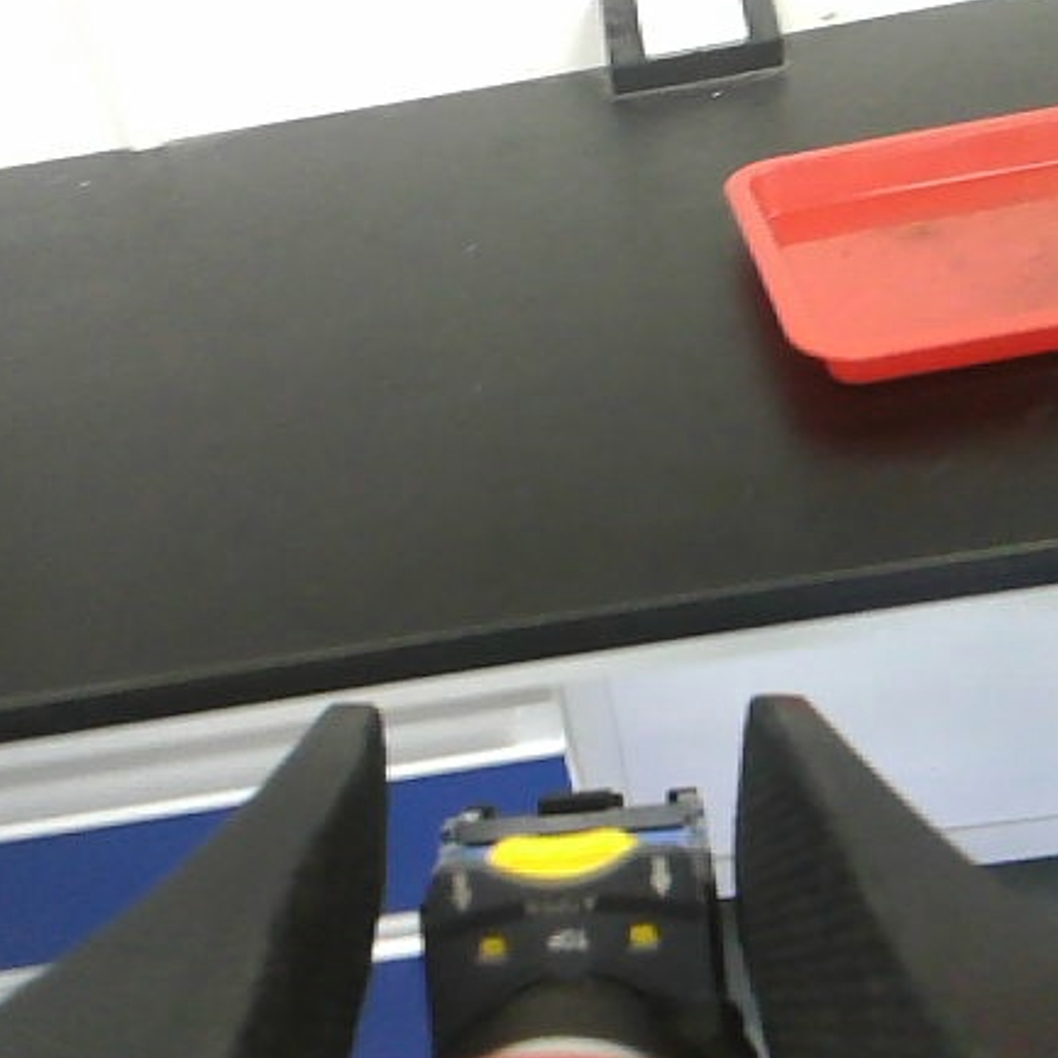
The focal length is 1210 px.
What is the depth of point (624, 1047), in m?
0.107
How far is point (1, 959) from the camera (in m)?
0.677
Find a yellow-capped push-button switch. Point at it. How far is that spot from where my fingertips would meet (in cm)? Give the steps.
Where the fingertips would meet: at (576, 781), depth ≈ 12.0 cm
Yellow-capped push-button switch: at (536, 856), depth ≈ 13.1 cm
Ahead = object depth − fingertip depth = 13.1 − 12.0 = 1.1 cm
Right of the fingertips ≈ -0.4 cm
Down from the fingertips ≈ 1.1 cm
Total distance = √(ahead² + right² + down²) = √(1.1² + (-0.4)² + 1.1²) = 1.6 cm
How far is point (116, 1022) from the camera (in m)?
0.066
